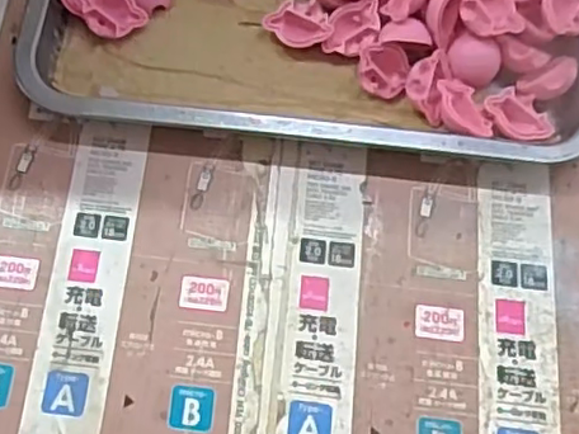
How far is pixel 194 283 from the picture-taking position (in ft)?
1.213

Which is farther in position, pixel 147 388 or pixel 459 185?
pixel 459 185

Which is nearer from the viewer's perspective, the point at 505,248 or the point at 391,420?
the point at 391,420

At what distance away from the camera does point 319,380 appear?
35.8 cm

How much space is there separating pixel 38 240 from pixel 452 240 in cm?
21.1

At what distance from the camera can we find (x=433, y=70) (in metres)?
0.402

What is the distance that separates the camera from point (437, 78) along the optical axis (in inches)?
15.97

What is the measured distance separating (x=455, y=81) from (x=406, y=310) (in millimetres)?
127

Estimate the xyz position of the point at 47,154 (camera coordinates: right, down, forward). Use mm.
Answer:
(-130, -34, 388)

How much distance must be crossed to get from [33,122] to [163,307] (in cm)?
12.7

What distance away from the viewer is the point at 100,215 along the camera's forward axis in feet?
1.241

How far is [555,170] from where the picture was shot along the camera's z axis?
16.08 inches

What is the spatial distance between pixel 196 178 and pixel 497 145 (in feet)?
0.508

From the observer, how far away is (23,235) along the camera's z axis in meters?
0.369

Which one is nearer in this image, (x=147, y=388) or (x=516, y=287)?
(x=147, y=388)

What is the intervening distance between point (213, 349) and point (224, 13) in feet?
0.634

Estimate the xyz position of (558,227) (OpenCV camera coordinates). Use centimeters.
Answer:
(13.7, 0.5, 39.8)

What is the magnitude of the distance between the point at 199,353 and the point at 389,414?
93mm

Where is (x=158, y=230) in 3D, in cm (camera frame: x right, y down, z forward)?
(-6.8, 0.7, 37.8)

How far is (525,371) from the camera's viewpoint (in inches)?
14.56

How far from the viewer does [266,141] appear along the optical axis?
40.1 cm
